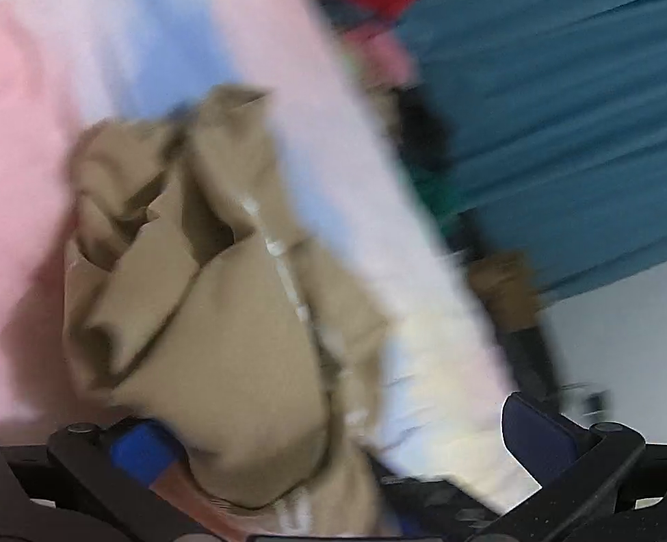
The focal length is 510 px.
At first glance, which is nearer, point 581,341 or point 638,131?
point 638,131

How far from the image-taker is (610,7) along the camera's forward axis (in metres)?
1.350

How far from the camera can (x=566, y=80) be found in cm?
157.1

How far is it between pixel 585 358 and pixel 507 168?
84.6 cm

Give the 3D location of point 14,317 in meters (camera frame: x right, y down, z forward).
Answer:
(-0.098, 0.014, 0.135)

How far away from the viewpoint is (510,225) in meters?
1.956

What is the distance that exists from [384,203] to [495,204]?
1405mm

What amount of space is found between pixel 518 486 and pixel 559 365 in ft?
4.058

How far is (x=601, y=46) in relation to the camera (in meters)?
1.467

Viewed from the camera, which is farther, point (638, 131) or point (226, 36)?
point (638, 131)

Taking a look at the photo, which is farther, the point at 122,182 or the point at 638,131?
the point at 638,131

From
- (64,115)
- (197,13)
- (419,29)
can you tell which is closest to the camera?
(64,115)

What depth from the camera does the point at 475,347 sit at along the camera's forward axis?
2.697 feet

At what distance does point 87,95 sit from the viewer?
0.642ft

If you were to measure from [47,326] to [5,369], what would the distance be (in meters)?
0.024

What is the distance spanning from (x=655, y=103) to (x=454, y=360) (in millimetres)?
1551

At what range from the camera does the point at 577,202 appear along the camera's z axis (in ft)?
6.100

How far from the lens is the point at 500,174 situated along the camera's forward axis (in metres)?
1.810

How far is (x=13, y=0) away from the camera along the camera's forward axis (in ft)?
0.534

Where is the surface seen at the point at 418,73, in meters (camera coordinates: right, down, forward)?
(0.280, -0.660, 1.600)

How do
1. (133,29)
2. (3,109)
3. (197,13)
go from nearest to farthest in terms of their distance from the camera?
(3,109), (133,29), (197,13)

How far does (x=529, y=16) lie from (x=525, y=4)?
44mm

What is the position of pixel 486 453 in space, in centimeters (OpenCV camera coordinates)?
(22.3, 26.7, 69.0)
